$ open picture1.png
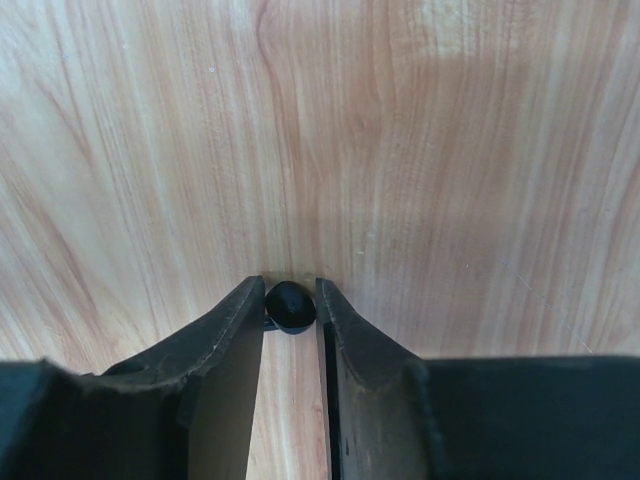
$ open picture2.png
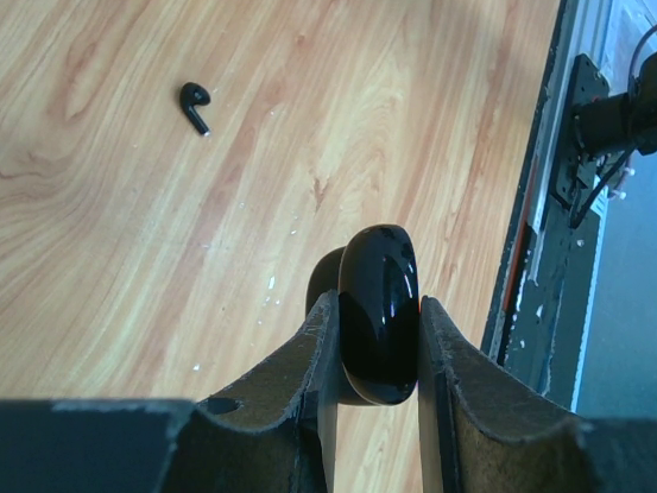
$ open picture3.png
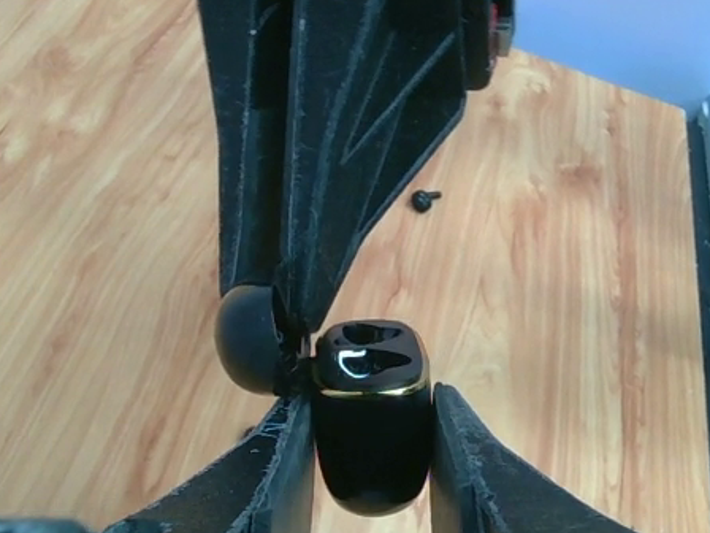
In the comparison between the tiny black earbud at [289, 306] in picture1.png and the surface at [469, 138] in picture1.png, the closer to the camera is the surface at [469, 138] in picture1.png.
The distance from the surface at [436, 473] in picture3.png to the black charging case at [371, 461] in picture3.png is 1.3 centimeters.
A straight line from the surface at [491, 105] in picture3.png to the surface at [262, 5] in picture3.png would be 55.0 centimeters long.
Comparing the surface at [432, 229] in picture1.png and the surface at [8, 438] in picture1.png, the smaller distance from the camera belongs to the surface at [8, 438] in picture1.png.
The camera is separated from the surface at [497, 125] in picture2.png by 49.7 centimeters.
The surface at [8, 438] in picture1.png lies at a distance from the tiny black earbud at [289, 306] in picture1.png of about 11.8 centimeters.
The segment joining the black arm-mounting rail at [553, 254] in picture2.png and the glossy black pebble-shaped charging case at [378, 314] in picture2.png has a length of 45.2 centimeters.
